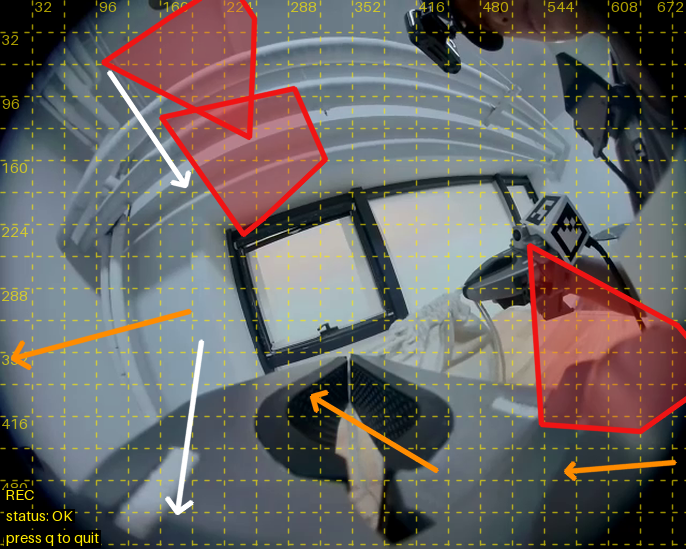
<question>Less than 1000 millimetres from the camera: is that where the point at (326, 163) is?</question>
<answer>yep</answer>
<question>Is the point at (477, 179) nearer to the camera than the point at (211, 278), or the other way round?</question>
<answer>the point at (211, 278)</answer>
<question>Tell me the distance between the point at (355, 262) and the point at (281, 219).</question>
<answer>around 552 millimetres</answer>
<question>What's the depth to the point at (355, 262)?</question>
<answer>around 1028 millimetres</answer>
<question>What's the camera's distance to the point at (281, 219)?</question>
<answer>around 964 millimetres</answer>
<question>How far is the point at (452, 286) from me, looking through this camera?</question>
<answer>around 1033 millimetres</answer>
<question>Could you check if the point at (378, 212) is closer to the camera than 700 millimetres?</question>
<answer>nope</answer>
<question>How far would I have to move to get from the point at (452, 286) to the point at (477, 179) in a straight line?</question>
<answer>around 1125 millimetres</answer>
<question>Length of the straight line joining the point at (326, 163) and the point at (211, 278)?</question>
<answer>around 831 millimetres</answer>
